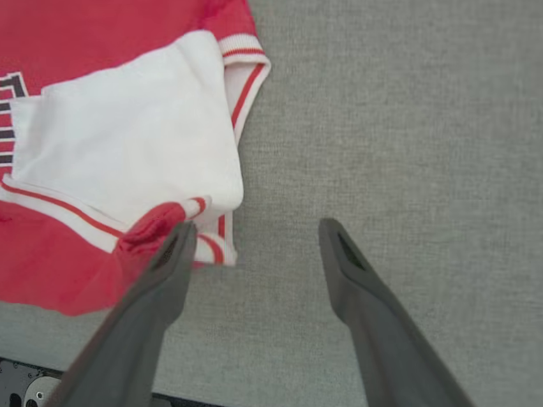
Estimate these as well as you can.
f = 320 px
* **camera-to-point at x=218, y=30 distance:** 164 millimeters
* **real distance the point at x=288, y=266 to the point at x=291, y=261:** 3 millimeters
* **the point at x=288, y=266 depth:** 167 millimeters
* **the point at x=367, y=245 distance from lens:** 164 millimeters
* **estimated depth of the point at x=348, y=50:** 165 millimeters
